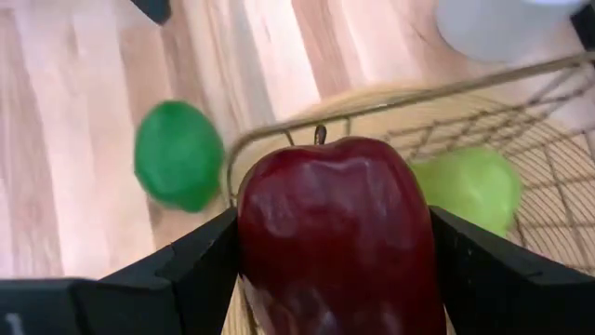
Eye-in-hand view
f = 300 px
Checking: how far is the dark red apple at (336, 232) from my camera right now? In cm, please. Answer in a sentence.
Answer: From where the picture was taken, the dark red apple at (336, 232) is about 7.7 centimeters away.
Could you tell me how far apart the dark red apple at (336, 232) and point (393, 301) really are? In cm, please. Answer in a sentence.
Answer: The dark red apple at (336, 232) and point (393, 301) are 2.3 centimeters apart.
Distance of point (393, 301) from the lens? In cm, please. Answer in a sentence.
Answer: Seen from the camera, point (393, 301) lies at a depth of 7.6 centimeters.
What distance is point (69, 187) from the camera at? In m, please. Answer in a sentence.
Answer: Seen from the camera, point (69, 187) lies at a depth of 0.276 meters.
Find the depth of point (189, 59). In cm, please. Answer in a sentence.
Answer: The estimated depth of point (189, 59) from the camera is 28.5 centimeters.
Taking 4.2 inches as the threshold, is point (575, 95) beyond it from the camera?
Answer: Yep
